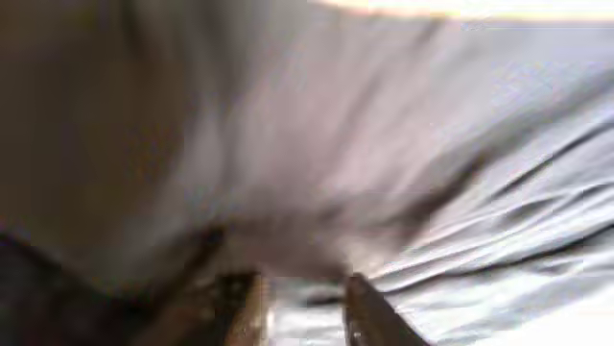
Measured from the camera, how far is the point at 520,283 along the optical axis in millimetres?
186

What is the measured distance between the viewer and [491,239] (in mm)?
163

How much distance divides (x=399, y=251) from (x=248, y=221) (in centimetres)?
7.3

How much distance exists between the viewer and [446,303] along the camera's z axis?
0.172m

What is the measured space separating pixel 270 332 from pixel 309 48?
116 mm

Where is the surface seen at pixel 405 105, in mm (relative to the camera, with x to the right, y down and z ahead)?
(35, -25, 112)

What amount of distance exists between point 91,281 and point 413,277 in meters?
0.135

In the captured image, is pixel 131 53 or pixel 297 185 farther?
pixel 297 185

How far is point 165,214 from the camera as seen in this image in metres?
0.100

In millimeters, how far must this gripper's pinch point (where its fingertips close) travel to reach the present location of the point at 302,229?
28

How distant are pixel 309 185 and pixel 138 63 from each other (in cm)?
6.5

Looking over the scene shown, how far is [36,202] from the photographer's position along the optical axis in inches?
3.35

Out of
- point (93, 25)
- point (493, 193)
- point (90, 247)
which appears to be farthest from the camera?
point (493, 193)

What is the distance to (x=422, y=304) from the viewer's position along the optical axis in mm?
165

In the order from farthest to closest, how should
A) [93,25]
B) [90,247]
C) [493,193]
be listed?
[493,193] > [90,247] > [93,25]

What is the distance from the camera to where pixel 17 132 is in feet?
0.252

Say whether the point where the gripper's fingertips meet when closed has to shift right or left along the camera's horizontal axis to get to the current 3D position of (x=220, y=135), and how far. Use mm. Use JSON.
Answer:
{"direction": "left", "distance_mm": 26}

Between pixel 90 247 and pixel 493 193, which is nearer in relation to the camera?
pixel 90 247

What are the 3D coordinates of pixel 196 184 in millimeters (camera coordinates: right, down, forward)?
(-36, 3, 100)

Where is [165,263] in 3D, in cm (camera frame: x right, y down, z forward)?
(-4.9, 3.1, 10.7)

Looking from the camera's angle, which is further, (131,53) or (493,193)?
(493,193)

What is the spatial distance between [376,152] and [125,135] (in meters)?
0.083

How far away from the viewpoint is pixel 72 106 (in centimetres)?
7.9

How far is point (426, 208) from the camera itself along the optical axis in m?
0.138

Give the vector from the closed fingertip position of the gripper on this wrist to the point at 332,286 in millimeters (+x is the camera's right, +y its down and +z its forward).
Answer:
(12, 16, 42)

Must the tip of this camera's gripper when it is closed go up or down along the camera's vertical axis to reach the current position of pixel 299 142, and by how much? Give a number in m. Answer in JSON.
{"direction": "up", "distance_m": 0.044}
